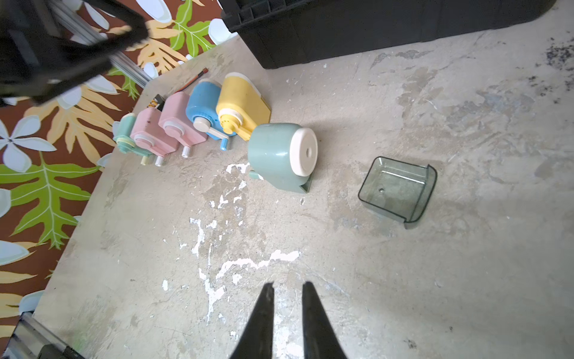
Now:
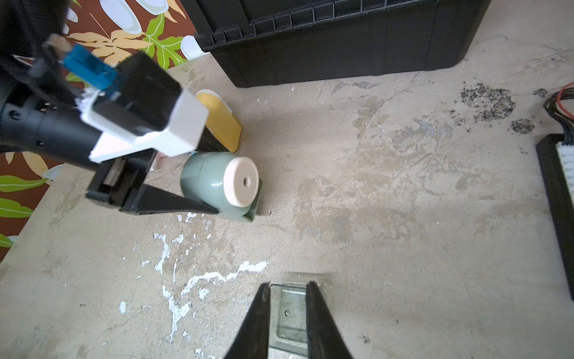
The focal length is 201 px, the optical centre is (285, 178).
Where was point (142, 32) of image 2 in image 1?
[172, 20]
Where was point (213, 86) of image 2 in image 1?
[241, 69]
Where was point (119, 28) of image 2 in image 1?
[151, 18]
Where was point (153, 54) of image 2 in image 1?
[183, 42]
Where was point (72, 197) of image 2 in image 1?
[120, 183]
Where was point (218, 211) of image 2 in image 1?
moved
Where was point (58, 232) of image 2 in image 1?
[110, 214]
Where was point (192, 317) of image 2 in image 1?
[226, 300]
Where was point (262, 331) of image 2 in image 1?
on the gripper
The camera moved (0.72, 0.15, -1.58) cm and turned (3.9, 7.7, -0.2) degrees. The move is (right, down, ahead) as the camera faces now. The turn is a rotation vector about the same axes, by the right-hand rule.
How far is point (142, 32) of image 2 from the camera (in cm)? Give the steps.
In image 1: (172, 20)
Lens distortion: small, but non-square pixels can throw off triangulation
Depth ≈ 58.2 cm
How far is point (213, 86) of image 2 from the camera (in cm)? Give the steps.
In image 1: (241, 69)
Lens distortion: small, but non-square pixels can throw off triangulation
Depth ≈ 48.0 cm
